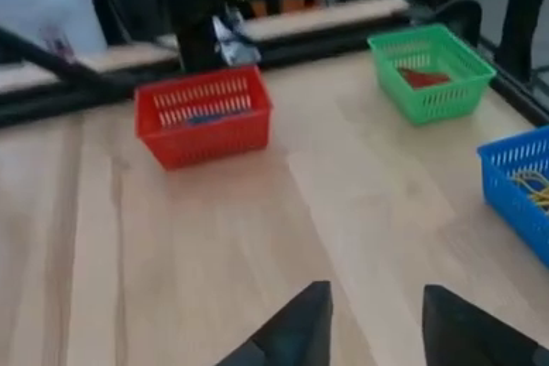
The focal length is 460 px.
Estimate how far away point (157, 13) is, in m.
0.593
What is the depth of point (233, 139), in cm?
52.0
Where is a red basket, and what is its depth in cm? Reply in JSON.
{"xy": [188, 106], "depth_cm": 58.5}
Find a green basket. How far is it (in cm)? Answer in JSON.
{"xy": [424, 48], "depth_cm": 64.3}
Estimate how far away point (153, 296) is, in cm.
41.0
